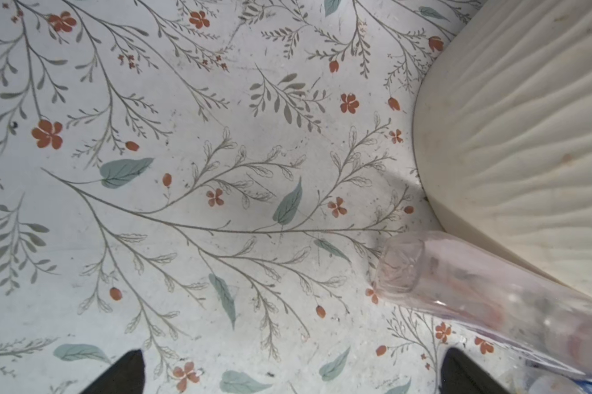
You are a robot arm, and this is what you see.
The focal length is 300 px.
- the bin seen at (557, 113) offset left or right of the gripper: Right by 4.7 in
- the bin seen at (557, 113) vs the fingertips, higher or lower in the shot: Higher
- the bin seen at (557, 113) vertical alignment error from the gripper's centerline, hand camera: Up by 2.3 in
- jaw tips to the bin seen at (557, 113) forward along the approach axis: 2.7 in
